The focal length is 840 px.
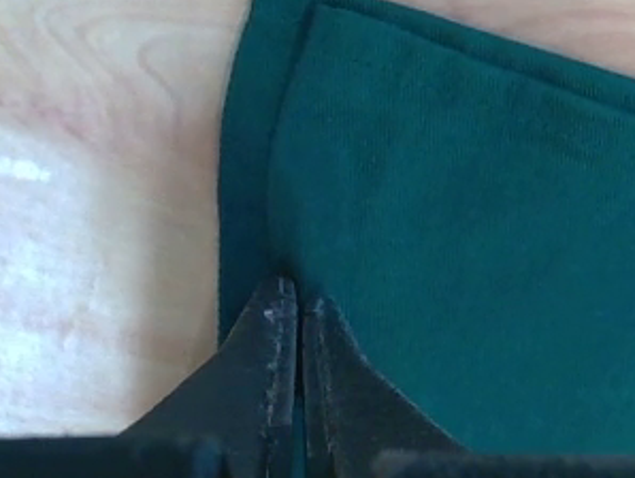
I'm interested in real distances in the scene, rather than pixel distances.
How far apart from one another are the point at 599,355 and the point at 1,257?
0.371ft

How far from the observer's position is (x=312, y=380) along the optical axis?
0.330 feet

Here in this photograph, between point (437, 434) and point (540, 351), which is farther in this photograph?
point (540, 351)

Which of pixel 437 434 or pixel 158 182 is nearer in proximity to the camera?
pixel 437 434

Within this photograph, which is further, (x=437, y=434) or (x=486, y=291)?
(x=486, y=291)

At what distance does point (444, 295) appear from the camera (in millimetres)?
157

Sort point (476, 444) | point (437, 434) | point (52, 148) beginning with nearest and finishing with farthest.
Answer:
point (437, 434) → point (52, 148) → point (476, 444)

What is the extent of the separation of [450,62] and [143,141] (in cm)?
5.6

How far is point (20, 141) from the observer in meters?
0.141

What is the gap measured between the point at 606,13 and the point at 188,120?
0.260ft

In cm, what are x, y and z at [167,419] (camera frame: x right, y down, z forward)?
(-1.6, 1.9, 8.8)

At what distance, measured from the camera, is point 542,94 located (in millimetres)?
152

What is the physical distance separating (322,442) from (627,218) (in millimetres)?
100

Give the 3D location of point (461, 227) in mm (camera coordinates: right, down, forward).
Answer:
(27, -2, 155)

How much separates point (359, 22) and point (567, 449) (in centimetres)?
9.2

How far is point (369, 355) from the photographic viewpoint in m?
0.157

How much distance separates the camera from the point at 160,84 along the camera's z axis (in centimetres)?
14.3

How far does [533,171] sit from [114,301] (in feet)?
0.263

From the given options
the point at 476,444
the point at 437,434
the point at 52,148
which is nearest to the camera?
the point at 437,434

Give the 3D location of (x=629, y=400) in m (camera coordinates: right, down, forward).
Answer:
(0.061, 0.032, 0.165)

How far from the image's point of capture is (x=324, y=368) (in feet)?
0.341

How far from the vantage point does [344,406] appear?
92 mm

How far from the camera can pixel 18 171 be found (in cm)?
14.2
